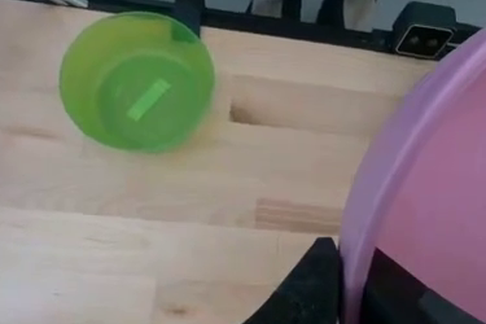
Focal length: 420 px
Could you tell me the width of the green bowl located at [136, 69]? Close to 4.7 in.
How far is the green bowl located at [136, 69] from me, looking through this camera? Approximately 14.8 in.
